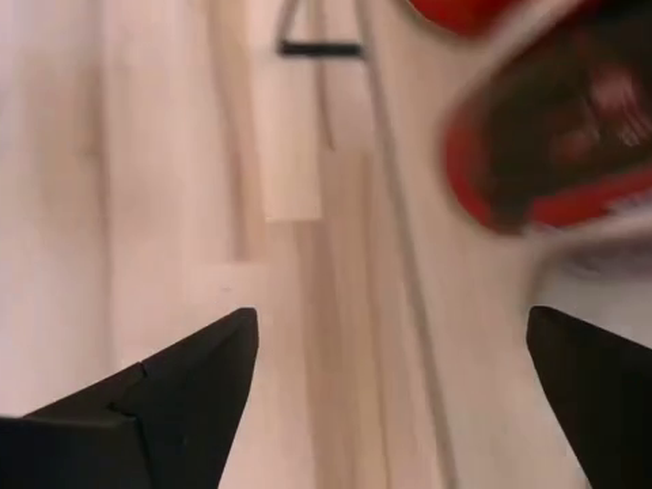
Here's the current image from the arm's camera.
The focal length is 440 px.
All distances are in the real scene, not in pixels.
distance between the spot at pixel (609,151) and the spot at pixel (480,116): 5.2cm.
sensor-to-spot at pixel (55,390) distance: 25.4cm.
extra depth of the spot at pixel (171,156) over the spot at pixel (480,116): 14.3cm.
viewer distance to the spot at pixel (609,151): 10.2cm.
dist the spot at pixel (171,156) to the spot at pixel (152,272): 7.5cm.
